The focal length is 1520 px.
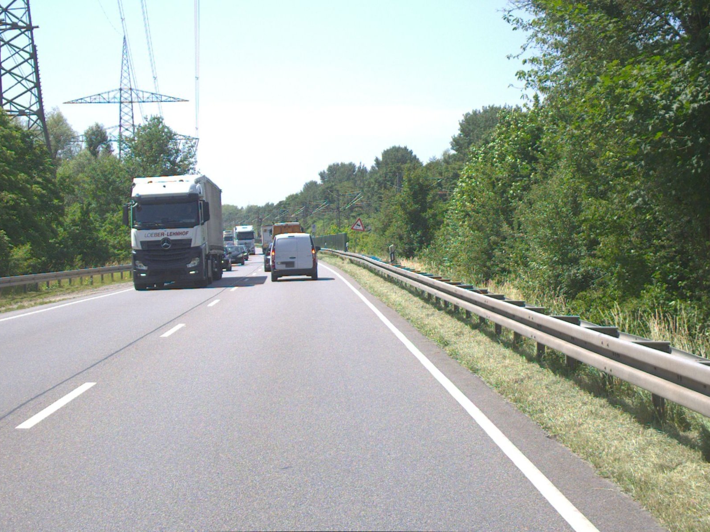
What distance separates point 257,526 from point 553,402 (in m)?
6.16

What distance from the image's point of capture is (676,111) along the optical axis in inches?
740

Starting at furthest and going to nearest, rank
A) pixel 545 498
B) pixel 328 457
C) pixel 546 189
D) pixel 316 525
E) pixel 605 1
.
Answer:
pixel 546 189
pixel 605 1
pixel 328 457
pixel 545 498
pixel 316 525

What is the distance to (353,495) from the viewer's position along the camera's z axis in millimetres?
9021

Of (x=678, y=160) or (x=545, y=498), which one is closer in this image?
(x=545, y=498)

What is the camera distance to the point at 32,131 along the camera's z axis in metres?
77.6

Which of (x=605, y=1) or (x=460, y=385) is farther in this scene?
(x=605, y=1)

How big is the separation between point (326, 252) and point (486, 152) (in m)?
13.5

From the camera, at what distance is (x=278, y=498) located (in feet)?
29.5

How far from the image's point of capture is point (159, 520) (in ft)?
27.1

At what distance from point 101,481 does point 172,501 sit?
2.65ft

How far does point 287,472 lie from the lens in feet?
32.6

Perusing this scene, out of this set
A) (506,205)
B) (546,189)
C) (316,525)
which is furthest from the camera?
(506,205)

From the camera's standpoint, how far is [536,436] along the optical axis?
11.8 m

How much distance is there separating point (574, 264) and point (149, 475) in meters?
21.9

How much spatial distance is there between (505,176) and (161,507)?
3382cm

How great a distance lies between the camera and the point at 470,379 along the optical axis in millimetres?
16482

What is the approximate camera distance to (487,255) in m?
40.6

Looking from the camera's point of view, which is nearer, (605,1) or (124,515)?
(124,515)

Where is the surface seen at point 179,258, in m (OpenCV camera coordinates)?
(-6.14, -0.25, 52.94)

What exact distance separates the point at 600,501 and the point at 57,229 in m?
70.7

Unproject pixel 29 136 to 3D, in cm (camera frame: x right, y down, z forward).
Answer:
(-1679, -664, 7810)

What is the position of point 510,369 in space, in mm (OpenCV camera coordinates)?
(1719, 1137, 16822)
